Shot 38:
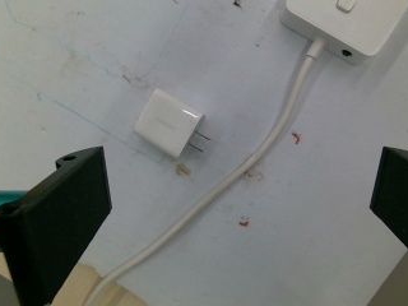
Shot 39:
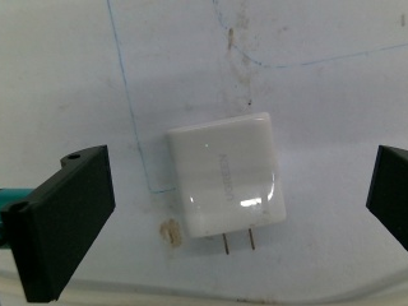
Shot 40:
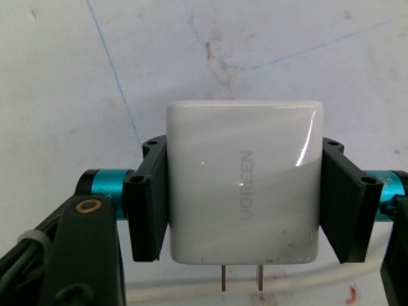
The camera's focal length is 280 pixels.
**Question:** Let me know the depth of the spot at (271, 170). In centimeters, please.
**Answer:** 8.9

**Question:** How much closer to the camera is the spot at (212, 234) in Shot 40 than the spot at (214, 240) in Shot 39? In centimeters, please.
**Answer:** 5.7

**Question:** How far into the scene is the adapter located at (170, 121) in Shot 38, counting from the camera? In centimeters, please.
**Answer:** 24.5

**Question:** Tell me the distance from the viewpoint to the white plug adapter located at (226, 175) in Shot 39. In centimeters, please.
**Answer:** 12.8

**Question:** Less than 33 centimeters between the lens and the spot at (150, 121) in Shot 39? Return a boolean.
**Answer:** true

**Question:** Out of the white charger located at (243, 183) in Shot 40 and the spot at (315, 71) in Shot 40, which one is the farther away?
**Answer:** spot at (315, 71) in Shot 40

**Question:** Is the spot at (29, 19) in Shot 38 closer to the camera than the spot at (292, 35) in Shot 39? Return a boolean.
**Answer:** false

